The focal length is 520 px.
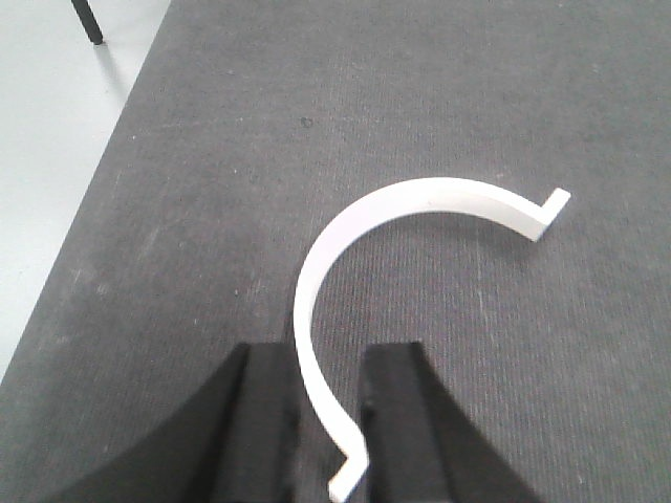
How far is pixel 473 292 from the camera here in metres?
0.286

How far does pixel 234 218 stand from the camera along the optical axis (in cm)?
32.2

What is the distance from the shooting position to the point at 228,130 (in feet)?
1.188

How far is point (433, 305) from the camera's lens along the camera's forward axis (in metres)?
0.284

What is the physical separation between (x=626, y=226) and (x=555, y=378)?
0.105 meters

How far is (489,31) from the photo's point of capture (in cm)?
39.8

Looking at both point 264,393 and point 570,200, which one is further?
point 570,200

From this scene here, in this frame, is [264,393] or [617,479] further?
[617,479]

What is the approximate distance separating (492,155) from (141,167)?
232 mm

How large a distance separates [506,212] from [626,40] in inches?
8.18

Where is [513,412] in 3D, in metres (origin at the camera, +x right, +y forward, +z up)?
(0.092, 0.250, -0.088)

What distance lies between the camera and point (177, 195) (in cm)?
33.4

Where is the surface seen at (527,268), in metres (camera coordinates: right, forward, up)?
(0.114, 0.286, -0.021)

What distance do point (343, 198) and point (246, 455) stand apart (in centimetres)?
25.8

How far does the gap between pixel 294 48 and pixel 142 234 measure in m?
0.190

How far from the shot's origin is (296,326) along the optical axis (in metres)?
0.261

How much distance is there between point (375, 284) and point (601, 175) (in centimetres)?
15.7

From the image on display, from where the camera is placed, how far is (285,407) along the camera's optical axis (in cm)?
8.6

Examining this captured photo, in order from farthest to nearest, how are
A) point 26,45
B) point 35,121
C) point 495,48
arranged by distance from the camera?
1. point 26,45
2. point 35,121
3. point 495,48

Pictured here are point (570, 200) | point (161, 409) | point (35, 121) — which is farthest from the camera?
point (35, 121)

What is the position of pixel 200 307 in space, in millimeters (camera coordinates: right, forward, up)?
(-69, 291, -44)

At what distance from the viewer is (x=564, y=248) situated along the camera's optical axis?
0.948ft
